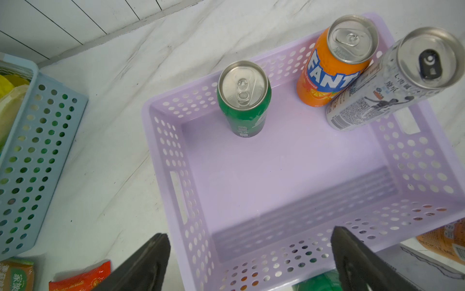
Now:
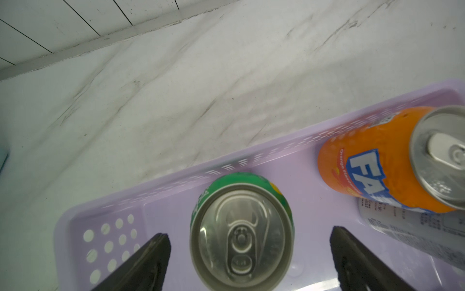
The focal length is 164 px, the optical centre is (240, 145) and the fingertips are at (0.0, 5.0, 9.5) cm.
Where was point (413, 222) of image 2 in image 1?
[347, 99]
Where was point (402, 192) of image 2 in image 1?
[327, 65]
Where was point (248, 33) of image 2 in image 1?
[246, 6]
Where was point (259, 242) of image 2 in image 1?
[251, 86]
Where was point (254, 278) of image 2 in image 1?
[251, 102]
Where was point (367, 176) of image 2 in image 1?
[314, 67]
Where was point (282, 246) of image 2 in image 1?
[263, 89]
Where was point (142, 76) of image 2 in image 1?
[173, 43]
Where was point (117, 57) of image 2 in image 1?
[155, 31]
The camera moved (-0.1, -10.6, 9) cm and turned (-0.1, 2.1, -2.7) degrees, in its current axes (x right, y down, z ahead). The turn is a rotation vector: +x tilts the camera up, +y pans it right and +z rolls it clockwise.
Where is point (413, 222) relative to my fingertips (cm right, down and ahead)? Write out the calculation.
Same point in image 1: (347, 99)
Lens distortion: small
With the camera's turn undone = (347, 99) rotated by (0.1, -2.1, 2.7) degrees = (341, 105)
Disparity in y = 105 - 222 = -117 px
Pixels from centre = 105 - 145 = -40 px
Depth = (focal length * move down - pixels from centre * move ahead) / disparity = (164 * (-10.6) - (-40) * 9) / (-117) = (-1738.4 - (-360)) / (-117) = -1378.4 / (-117) = 11.8 cm
Right of the camera: about 12.5 cm
Down from the camera: about 5.2 cm
From the fingertips = (right, down, depth) - fingertips = (12.5, 5.2, 11.8) - (0.0, 5.0, 9.5) = (12.5, 0.2, 2.3) cm
If I closed now, would that point be between the fingertips? no
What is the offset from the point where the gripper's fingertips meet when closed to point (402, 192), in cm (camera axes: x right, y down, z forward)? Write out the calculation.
Same point in image 1: (327, 65)
Lens distortion: small, but non-square pixels can throw off triangulation
Depth by eye: about 9.7 cm
Right of the camera: about 9.6 cm
Down from the camera: about 2.6 cm
From the fingertips = (right, down, depth) - fingertips = (9.6, 2.6, 9.7) - (0.0, 5.0, 9.5) = (9.6, -2.4, 0.2) cm
If I closed now, would that point be between the fingertips? no
